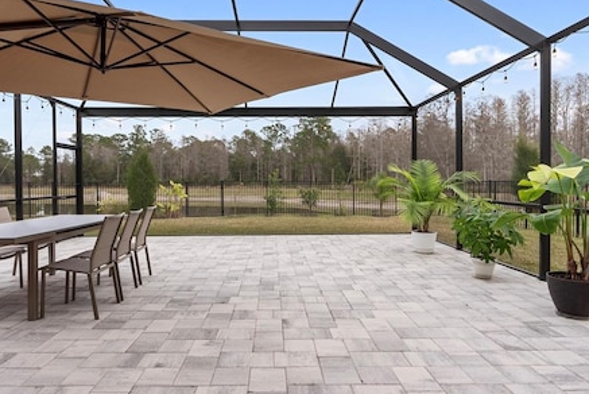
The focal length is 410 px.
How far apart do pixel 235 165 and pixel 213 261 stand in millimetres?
3904

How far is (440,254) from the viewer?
23.3 feet

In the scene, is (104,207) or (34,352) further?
(104,207)

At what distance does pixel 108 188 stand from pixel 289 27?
5840mm

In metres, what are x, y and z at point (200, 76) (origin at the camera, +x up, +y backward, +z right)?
(1.16, -3.86, -0.91)

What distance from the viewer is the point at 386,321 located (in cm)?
367

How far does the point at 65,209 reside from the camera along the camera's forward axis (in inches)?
343

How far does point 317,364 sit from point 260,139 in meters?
7.38

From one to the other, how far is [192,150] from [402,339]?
7673mm

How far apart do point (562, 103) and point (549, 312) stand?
3.84 metres

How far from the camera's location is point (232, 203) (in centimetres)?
1005

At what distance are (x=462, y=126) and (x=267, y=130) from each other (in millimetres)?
4225

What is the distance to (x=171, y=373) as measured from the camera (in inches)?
104

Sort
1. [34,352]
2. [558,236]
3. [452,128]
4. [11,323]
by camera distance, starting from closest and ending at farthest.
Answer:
[34,352] < [11,323] < [558,236] < [452,128]

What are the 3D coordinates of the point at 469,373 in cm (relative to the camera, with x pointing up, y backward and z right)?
(-113, -272, 112)

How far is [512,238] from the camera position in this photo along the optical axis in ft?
15.7

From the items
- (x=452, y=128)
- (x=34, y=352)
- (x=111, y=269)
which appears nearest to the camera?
(x=34, y=352)

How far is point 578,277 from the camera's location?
3933 millimetres

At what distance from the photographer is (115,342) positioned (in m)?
3.14

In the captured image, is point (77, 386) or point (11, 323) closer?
point (77, 386)

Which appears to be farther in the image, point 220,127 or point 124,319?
point 220,127

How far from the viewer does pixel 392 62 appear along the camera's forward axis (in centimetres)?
757

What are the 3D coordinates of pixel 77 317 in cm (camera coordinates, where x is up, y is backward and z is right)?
(-110, -368, -198)
